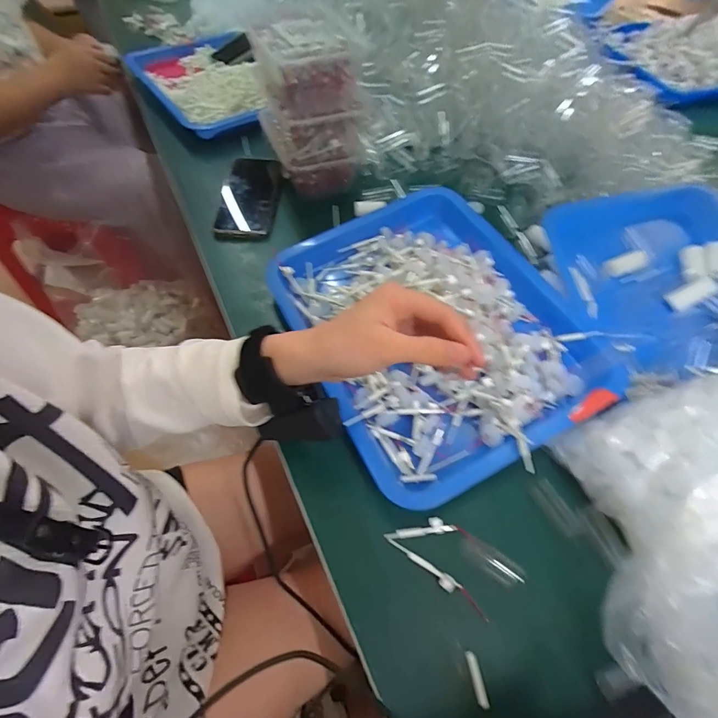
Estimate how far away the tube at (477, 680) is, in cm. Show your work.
Endpoints: (469, 650), (485, 710)
Real size ≈ 4.5 cm
Size in pixels = √((485 - 469)² + (710 - 650)²) = 62 px
Focal length ≈ 390 px
Depth = focal length · real size / size in pixels = 390 · 4.5 / 62 = 28.3 cm
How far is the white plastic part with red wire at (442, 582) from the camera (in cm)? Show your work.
Endpoints: (392, 539), (487, 619)
Real size ≈ 10.0 cm
Size in pixels = √((487 - 392)² + (619 - 539)²) = 124 px
Depth = focal length · real size / size in pixels = 390 · 10.0 / 124 = 31.5 cm
